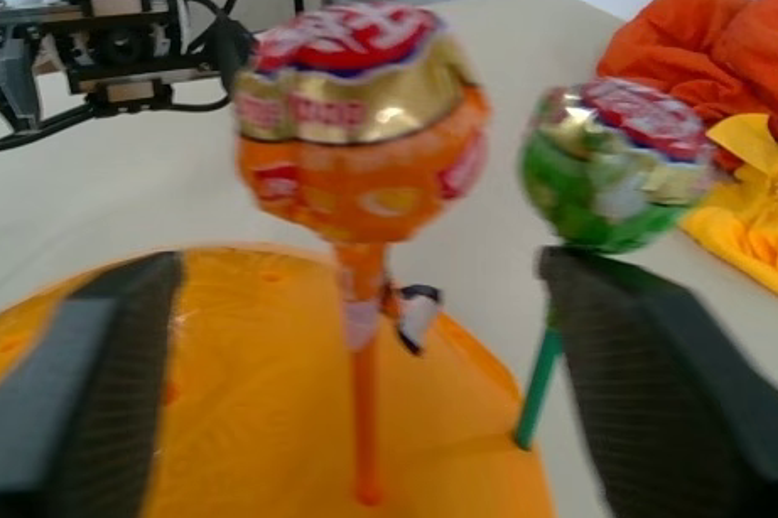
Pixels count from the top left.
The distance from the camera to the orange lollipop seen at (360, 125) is 9.1 cm.
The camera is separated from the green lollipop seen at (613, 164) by 10.1 cm.
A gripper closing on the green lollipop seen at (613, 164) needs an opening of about 2.7 cm.
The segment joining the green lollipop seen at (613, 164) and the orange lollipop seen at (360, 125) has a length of 4.0 cm.
